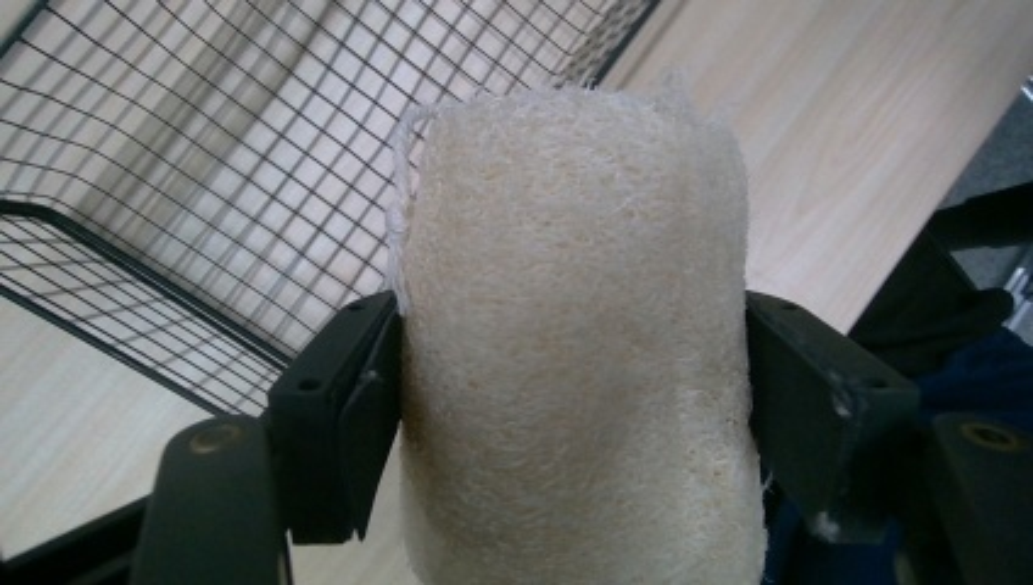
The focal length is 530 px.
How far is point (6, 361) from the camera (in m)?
0.22
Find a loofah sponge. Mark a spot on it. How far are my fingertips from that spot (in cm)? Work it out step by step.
Where the fingertips would meet: at (561, 327), depth ≈ 11.4 cm
Loofah sponge: at (583, 478), depth ≈ 7.8 cm
Ahead = object depth − fingertip depth = 7.8 − 11.4 = -3.6 cm
Right of the fingertips ≈ 0.0 cm
Down from the fingertips ≈ 2.0 cm
Straight-line distance = √(ahead² + right² + down²) = √((-3.6)² + 0.0² + 2.0²) = 4.1 cm
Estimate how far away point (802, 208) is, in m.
0.30
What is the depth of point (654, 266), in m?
0.08
